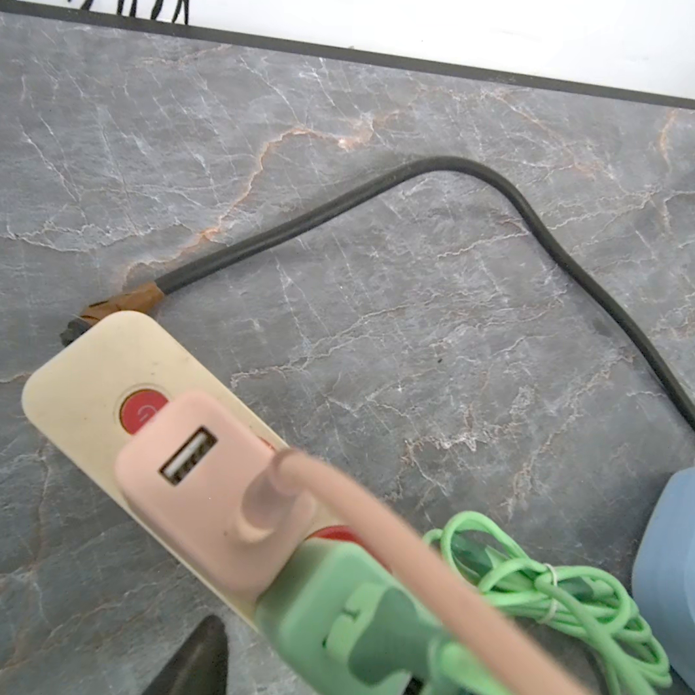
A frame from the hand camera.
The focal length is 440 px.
Distance the end effector must still advance to draw level with the pink plug at (233, 525)? Answer in a sentence. Answer: Ignoring sideways offset, the pink plug at (233, 525) is ahead of the fingertips along the approach axis by 0.5 centimetres.
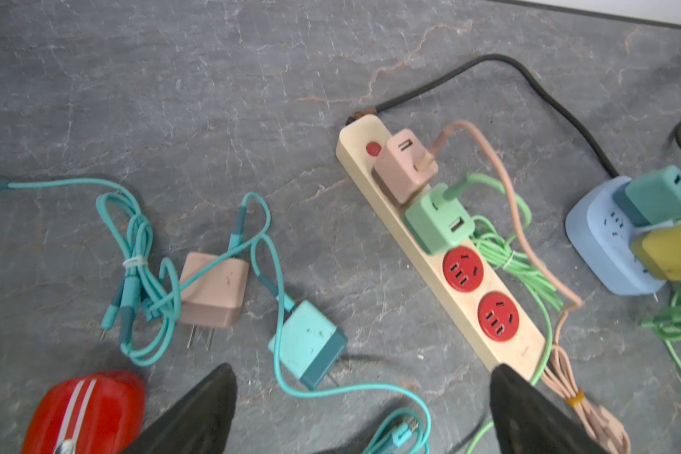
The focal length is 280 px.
Distance the end effector must still advance to draw level with the green plug at (438, 220)? Answer in a sentence. Answer: Ignoring sideways offset, the green plug at (438, 220) is ahead of the fingertips along the approach axis by 10.8 centimetres.
